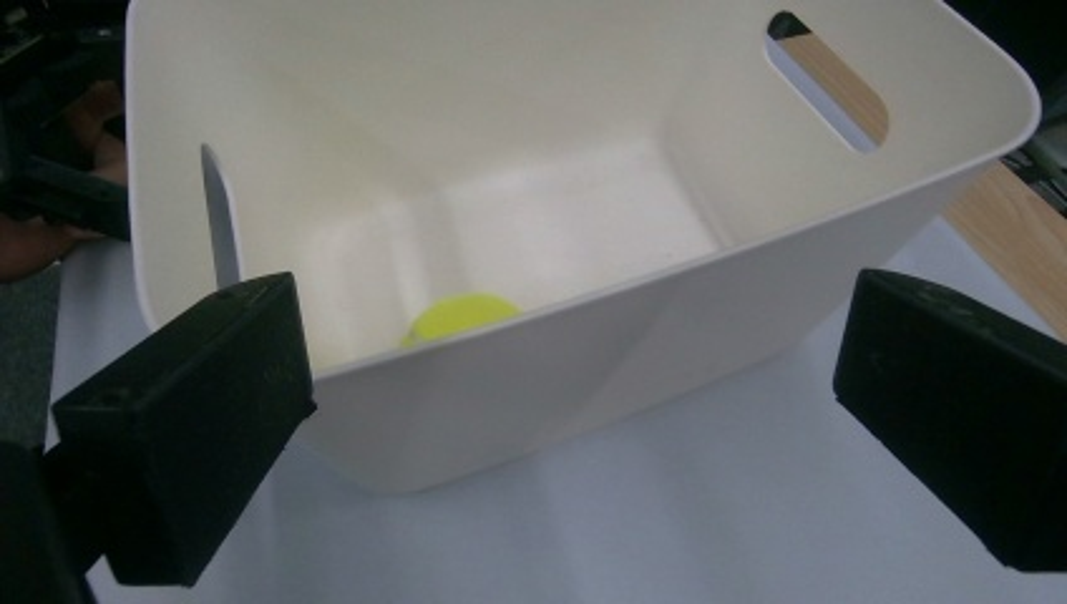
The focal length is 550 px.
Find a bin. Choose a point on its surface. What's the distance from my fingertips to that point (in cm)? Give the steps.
Where the fingertips would meet: at (575, 333), depth ~ 11.2 cm
Bin: at (605, 290), depth ~ 12.5 cm
Forward = object depth - fingertip depth = 12.5 - 11.2 = 1.3 cm
Right of the fingertips ~ 0.8 cm
Down from the fingertips ~ -0.9 cm
Distance = sqrt(forward**2 + right**2 + down**2) = sqrt(1.3**2 + 0.8**2 + (-0.9)**2) = 1.8 cm
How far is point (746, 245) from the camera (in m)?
0.133
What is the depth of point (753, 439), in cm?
25.9
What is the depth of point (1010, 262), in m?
0.342
